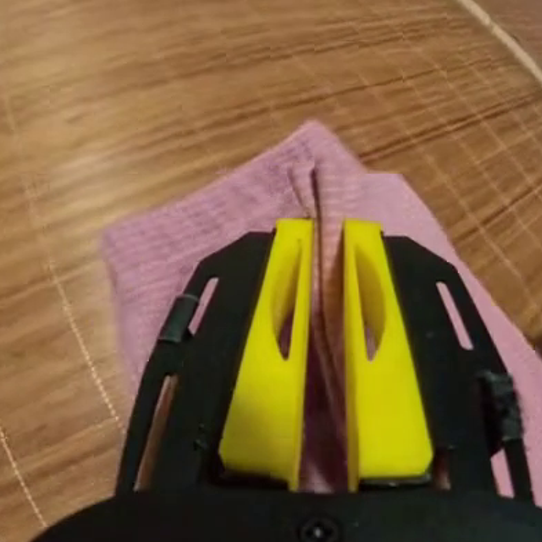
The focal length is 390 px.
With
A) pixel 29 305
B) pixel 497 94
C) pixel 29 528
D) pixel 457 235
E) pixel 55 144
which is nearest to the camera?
pixel 29 528

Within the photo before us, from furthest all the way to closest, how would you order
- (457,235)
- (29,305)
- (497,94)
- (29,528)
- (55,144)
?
(497,94), (457,235), (55,144), (29,305), (29,528)

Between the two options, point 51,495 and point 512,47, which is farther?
point 512,47

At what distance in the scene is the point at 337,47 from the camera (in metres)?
0.40

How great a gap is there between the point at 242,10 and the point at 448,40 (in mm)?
304

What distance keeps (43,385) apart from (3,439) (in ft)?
0.14

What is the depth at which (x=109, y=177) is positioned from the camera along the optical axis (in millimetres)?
279

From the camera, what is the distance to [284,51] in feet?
1.23

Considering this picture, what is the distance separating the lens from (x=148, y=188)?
28.3 centimetres

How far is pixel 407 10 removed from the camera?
47.0 cm

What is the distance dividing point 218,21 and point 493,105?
0.36 meters

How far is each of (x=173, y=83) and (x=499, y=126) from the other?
1.270 feet

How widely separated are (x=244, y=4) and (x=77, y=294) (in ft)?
1.22

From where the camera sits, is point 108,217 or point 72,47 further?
point 72,47

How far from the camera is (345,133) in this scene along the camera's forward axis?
346mm

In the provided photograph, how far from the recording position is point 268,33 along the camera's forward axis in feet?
1.25

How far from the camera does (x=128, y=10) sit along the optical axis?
0.35m

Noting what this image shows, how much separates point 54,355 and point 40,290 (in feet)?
0.14

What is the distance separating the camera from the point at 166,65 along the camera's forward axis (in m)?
0.33

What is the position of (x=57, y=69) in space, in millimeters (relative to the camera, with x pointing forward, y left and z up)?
(305, 205, 179)

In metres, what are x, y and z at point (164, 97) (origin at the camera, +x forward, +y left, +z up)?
(0.319, 0.097, 0.150)

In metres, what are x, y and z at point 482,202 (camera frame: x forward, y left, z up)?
(0.354, -0.214, 0.067)

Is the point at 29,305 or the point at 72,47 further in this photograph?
the point at 72,47
